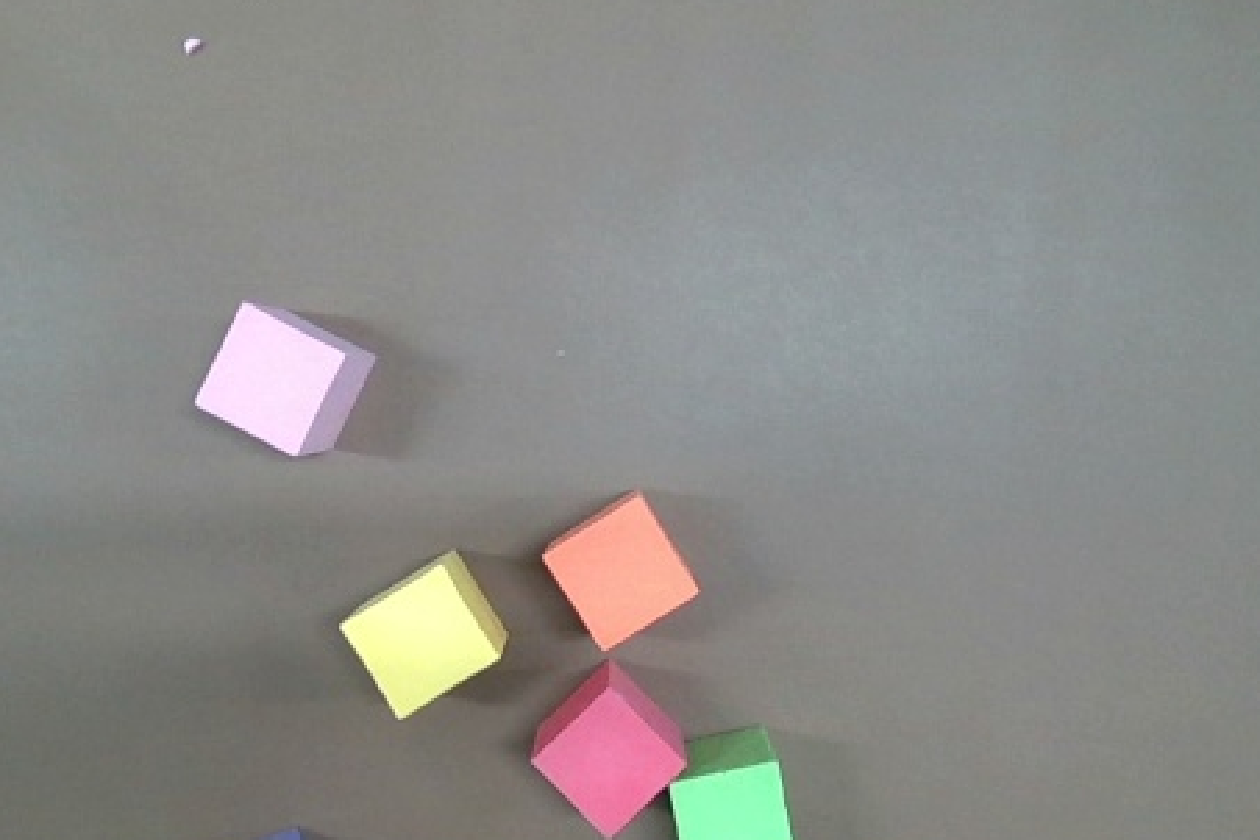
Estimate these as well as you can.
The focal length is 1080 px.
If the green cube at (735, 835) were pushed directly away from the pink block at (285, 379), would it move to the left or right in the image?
Right.
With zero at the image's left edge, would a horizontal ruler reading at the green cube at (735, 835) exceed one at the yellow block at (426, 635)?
Yes.
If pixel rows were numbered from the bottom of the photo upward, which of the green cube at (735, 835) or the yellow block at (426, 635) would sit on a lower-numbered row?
The green cube.
